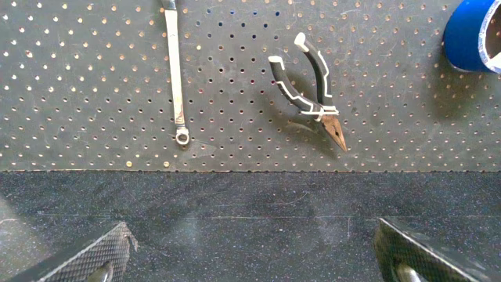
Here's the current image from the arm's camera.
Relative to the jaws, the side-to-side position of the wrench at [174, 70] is 100 mm to the left.
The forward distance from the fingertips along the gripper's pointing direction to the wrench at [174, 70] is 233 mm.
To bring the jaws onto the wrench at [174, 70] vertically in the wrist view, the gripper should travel 15 mm up.
